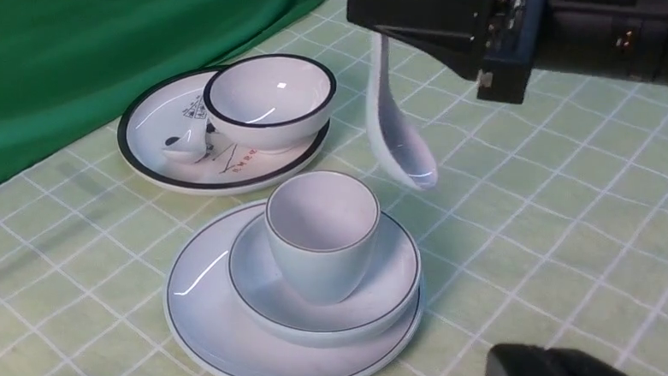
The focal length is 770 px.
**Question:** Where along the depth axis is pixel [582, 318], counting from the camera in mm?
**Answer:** 542 mm.

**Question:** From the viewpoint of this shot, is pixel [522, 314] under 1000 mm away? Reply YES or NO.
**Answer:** YES.

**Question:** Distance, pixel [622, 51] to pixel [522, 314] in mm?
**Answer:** 242 mm.

